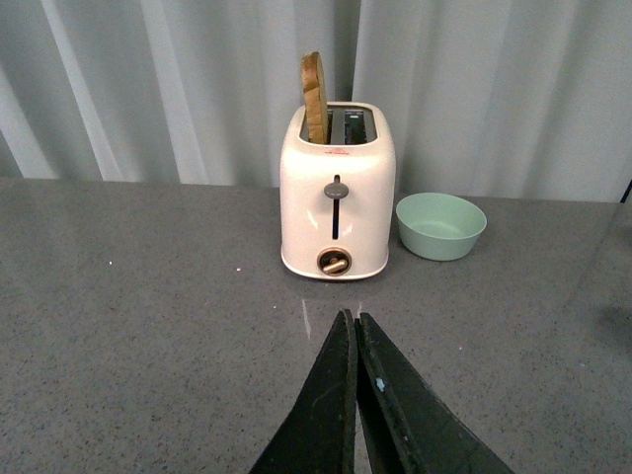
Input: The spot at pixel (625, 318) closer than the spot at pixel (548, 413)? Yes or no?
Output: no
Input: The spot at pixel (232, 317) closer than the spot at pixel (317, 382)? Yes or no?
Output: no
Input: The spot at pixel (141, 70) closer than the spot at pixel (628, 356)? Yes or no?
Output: no
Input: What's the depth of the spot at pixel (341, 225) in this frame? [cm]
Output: 42.7 cm
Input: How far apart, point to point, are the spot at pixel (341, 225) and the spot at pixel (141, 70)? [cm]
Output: 44.2 cm
